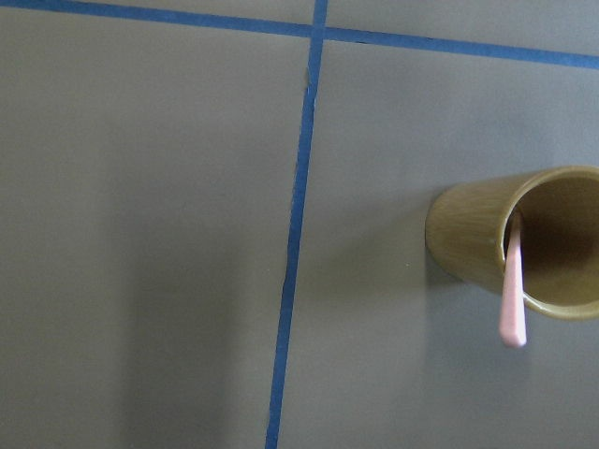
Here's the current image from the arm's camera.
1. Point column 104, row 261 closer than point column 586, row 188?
no
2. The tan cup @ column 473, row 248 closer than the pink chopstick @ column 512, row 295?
no
